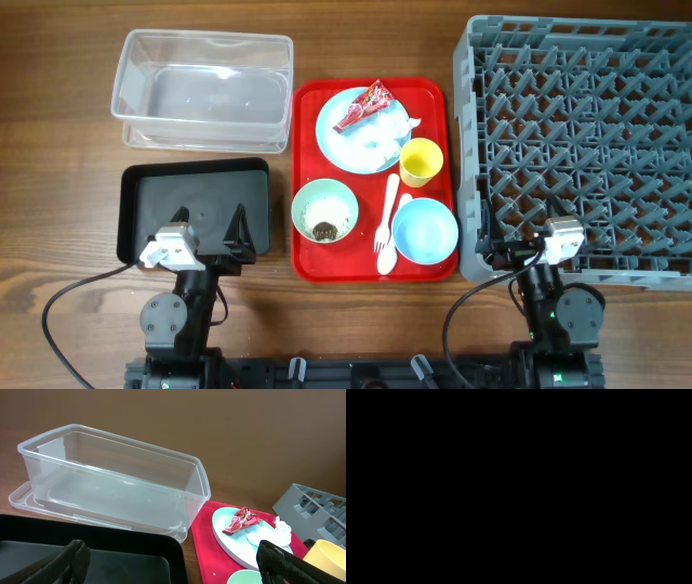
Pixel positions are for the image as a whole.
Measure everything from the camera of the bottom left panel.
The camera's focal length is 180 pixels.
How far away from the viewer does the plate at x=232, y=538 sit?
0.383 m

need to line the fingers up with the plate at x=232, y=538, which way, left or right?
right

How far should the end effector advance along its axis to be level with the tub at x=114, y=478?
0.175 m

From the wrist camera, does the tub at x=114, y=478 show up left or right of the gripper?
left

